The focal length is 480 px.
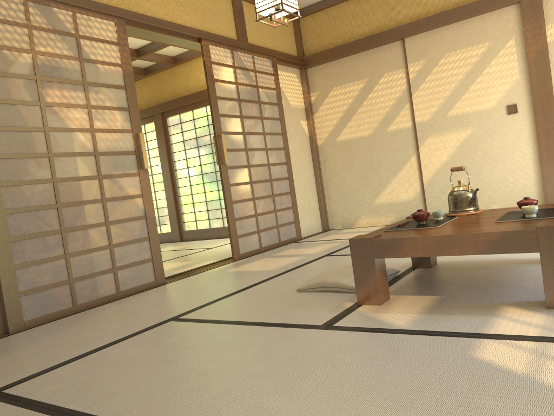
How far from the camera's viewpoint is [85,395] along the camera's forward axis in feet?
5.90

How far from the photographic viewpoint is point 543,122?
196 inches

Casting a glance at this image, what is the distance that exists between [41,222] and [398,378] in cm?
269

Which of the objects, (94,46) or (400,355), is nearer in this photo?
(400,355)

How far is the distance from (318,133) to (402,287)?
13.5 feet

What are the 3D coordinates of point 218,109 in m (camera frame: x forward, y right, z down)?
(4.90, -0.60, -1.00)

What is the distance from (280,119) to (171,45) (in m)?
2.24

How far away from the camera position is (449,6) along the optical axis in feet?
17.8

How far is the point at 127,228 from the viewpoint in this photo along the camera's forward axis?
12.7 ft

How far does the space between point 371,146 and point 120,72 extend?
3370 millimetres

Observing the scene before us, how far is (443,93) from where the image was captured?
18.3 feet

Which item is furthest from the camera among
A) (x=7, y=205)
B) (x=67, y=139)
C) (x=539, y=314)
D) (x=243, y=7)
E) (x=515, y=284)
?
(x=243, y=7)

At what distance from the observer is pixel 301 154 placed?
20.8 ft

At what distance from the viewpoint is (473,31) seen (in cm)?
532

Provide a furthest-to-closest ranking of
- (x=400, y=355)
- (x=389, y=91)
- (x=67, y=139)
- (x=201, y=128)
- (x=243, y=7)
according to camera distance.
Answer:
1. (x=201, y=128)
2. (x=389, y=91)
3. (x=243, y=7)
4. (x=67, y=139)
5. (x=400, y=355)

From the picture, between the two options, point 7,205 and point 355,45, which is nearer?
point 7,205

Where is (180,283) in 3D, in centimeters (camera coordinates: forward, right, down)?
(401, -80, 63)

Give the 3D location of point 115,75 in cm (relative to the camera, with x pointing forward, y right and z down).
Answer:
(390, -131, -108)

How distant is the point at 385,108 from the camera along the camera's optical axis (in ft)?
19.7

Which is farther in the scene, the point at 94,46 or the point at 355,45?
the point at 355,45

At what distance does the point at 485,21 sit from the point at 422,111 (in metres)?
1.15

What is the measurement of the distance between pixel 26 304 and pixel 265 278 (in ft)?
5.39

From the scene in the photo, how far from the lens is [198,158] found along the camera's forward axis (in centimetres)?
788
